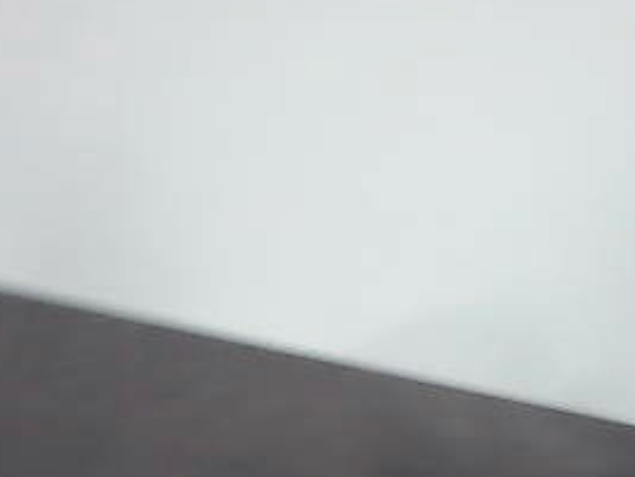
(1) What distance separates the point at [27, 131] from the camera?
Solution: Looks like 28.3 in.
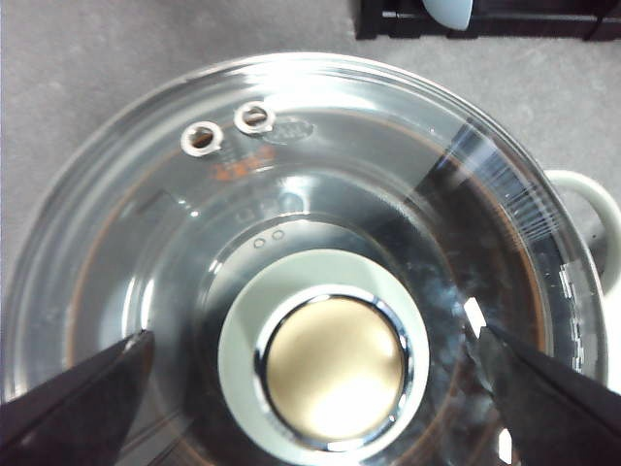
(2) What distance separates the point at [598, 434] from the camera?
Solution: Looks like 2.8 in.
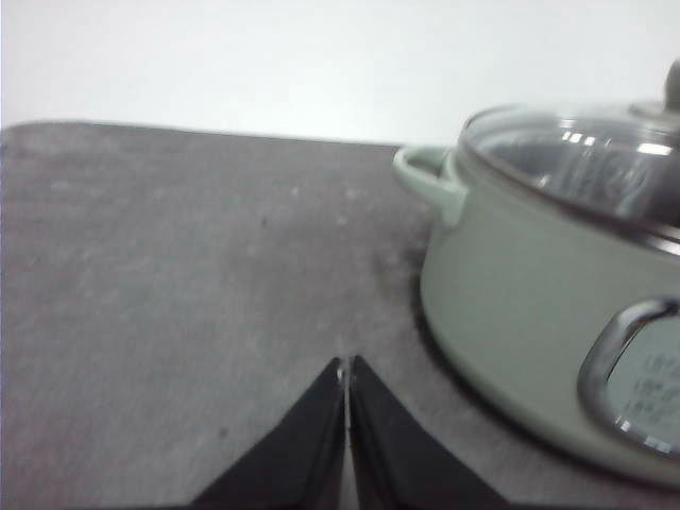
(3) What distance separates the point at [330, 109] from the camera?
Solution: Looks like 28.1 in.
